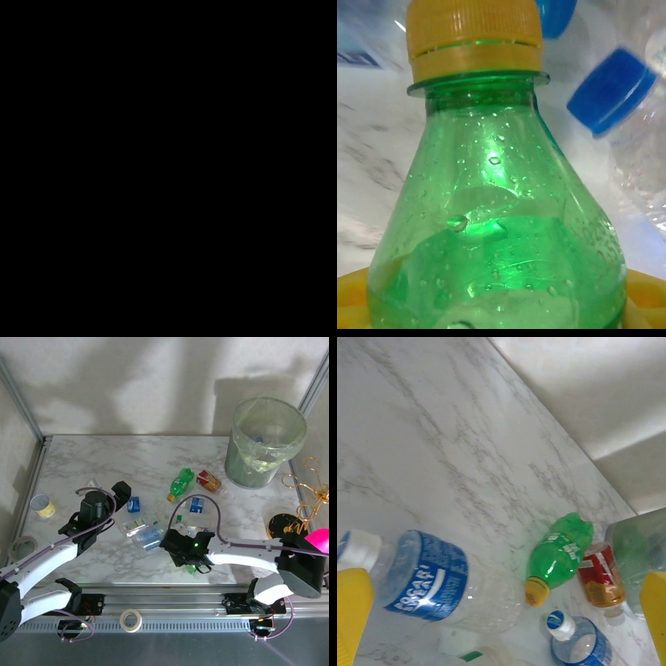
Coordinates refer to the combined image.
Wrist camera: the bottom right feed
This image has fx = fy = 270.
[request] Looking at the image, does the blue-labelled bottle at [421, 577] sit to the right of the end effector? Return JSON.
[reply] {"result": false}
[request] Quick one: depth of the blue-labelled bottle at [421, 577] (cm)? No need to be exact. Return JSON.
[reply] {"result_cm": 18}
